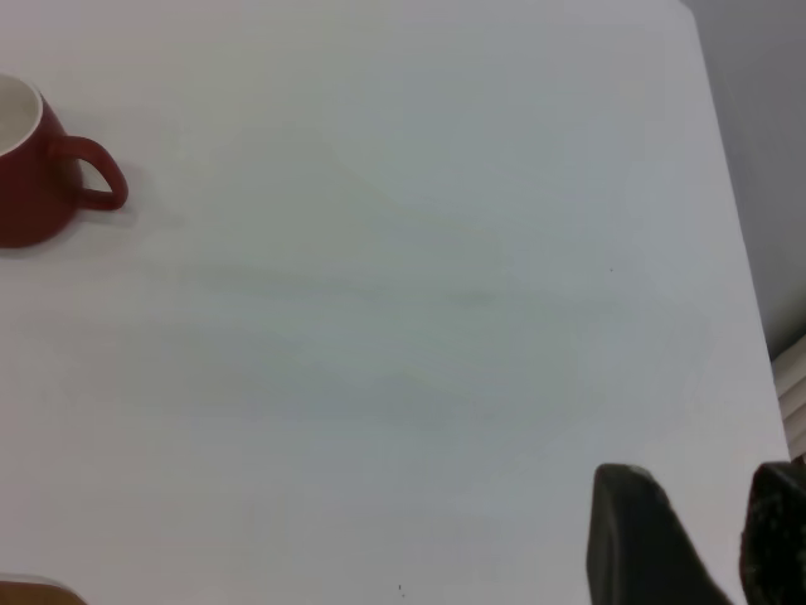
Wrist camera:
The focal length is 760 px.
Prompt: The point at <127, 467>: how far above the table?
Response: 0 millimetres

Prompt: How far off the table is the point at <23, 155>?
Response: 89 millimetres

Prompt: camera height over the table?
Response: 464 millimetres

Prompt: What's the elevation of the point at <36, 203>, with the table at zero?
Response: 47 millimetres

